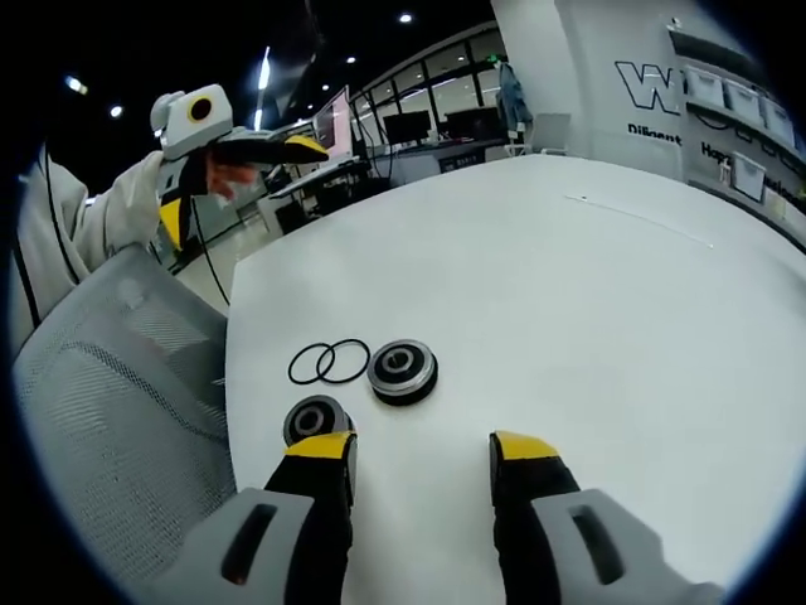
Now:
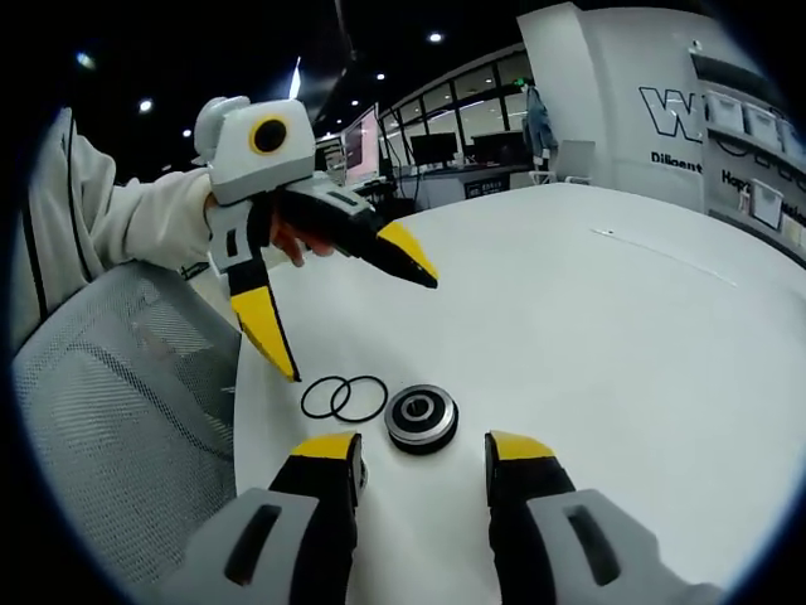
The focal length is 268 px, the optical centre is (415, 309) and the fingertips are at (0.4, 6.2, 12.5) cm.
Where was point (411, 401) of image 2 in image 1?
[391, 355]
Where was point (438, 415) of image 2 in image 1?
[418, 365]
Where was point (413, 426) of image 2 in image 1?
[395, 377]
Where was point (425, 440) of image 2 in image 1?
[406, 389]
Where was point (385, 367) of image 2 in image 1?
[367, 331]
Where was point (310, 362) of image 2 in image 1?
[294, 332]
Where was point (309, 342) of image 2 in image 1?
[291, 313]
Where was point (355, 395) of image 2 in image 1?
[339, 358]
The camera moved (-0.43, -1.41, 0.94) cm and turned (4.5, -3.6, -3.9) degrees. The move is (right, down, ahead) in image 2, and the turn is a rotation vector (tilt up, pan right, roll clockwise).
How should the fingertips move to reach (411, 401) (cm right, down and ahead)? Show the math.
In image 1: (391, 355)
Lens distortion: too large to triangulate
Estimated depth: about 15.0 cm
Right of the camera: about -0.2 cm
Down from the camera: about 5.4 cm
From the fingertips = (right, down, depth) - fingertips = (-0.2, 5.4, 15.0) - (0.4, 6.2, 12.5) = (-0.6, -0.8, 2.5) cm
Between the fingers? no
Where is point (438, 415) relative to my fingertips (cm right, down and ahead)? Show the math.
In image 1: (418, 365)
Lens distortion: too large to triangulate
Estimated depth: about 13.9 cm
Right of the camera: about 1.3 cm
Down from the camera: about 5.8 cm
From the fingertips = (right, down, depth) - fingertips = (1.3, 5.8, 13.9) - (0.4, 6.2, 12.5) = (0.9, -0.4, 1.4) cm
Between the fingers? maybe
